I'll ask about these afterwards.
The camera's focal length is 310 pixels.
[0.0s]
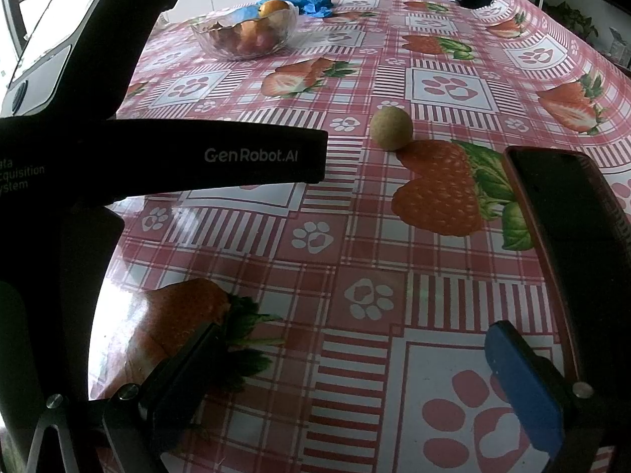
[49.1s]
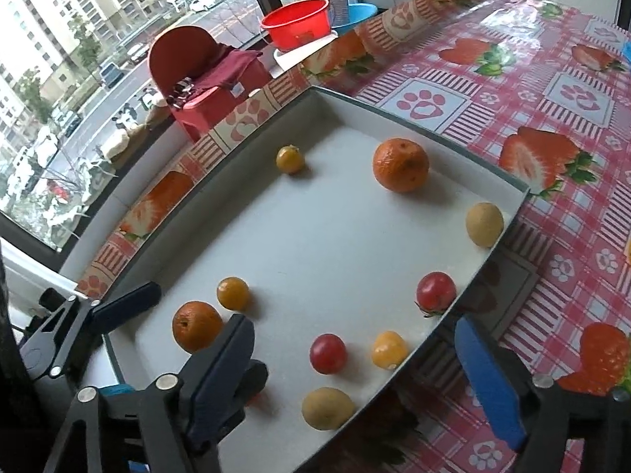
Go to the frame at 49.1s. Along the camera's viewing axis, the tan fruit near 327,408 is 14 cm out.
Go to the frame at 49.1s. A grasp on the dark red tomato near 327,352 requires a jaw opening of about 2 cm.
